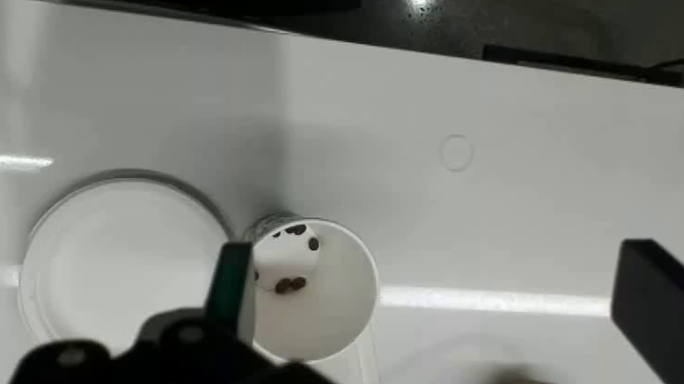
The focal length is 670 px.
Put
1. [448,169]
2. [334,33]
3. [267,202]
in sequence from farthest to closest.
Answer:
[334,33]
[448,169]
[267,202]

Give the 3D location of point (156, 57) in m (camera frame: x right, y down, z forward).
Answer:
(-0.129, -0.094, 0.461)

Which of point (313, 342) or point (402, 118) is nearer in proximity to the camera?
point (313, 342)

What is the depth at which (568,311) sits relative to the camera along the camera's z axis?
22.67 inches

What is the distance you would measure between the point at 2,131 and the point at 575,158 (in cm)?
43.3

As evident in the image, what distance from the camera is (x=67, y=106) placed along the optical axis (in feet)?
1.478

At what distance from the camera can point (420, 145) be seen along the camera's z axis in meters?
0.520

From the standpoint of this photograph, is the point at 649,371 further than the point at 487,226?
Yes

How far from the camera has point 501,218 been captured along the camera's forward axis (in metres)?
0.547

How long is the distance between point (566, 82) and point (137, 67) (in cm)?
32.9

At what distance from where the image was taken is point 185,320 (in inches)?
4.69

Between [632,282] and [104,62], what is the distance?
0.389 meters

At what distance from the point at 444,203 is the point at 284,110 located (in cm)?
14.7

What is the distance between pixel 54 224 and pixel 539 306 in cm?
38.6

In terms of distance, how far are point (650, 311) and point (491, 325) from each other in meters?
0.424

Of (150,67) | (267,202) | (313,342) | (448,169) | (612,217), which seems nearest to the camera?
(313,342)

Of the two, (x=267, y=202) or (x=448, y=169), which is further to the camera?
(x=448, y=169)

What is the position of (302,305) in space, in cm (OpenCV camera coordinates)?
(-2.9, 8.1, 47.9)

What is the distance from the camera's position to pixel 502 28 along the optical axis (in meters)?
1.498

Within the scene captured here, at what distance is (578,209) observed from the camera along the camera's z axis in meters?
0.564

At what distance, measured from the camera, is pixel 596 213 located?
1.863ft

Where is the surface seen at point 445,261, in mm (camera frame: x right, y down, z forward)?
(81, 55, 540)

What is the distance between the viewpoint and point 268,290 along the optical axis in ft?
1.657
